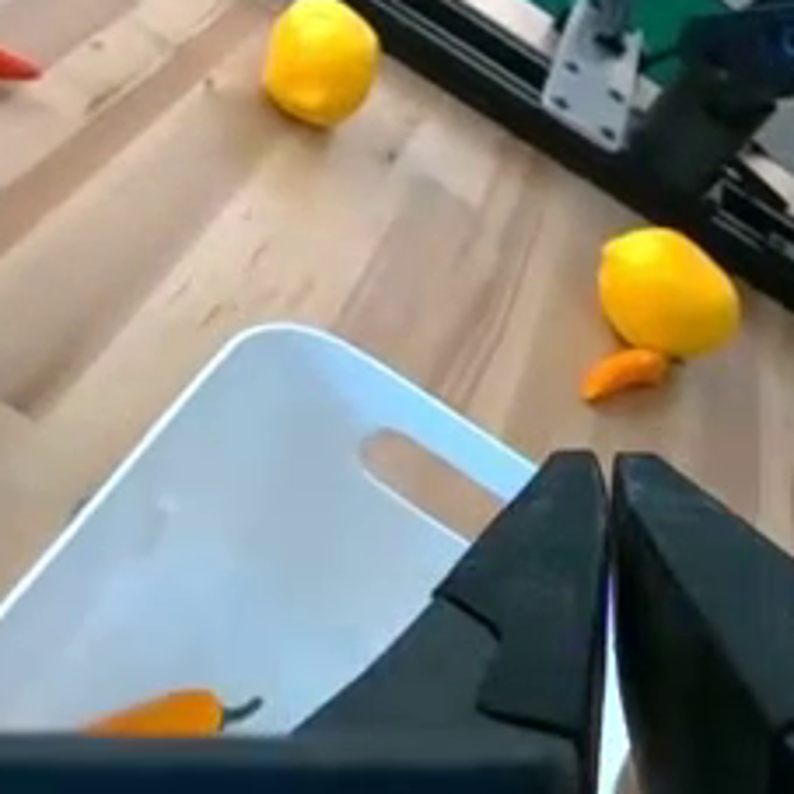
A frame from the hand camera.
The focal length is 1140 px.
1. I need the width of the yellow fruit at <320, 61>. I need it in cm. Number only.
4.7
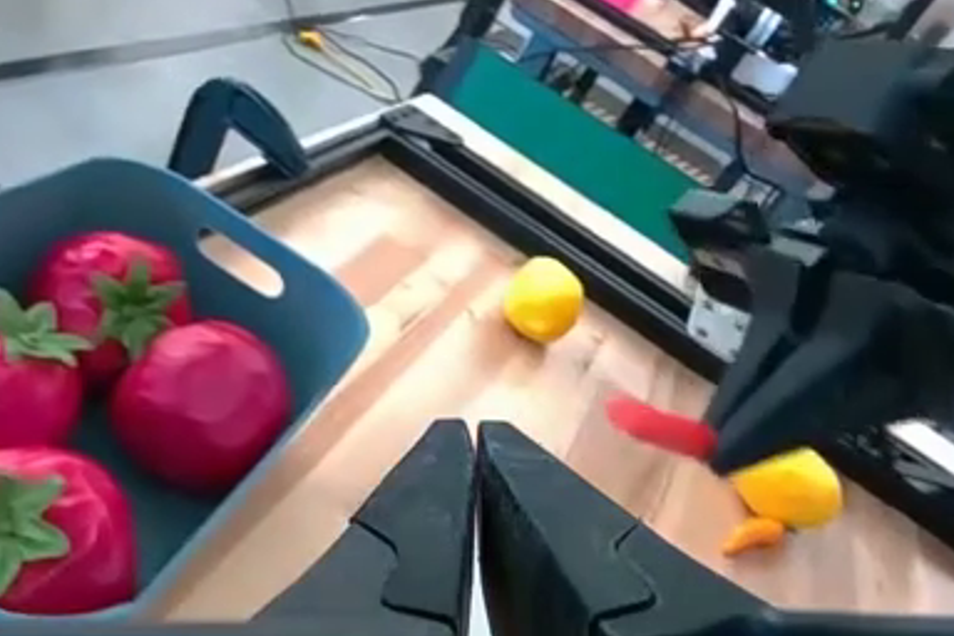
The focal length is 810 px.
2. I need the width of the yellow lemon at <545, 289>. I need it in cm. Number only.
5.3
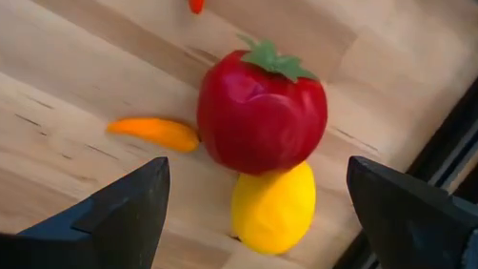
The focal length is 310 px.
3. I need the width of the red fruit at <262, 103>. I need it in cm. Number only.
6.4
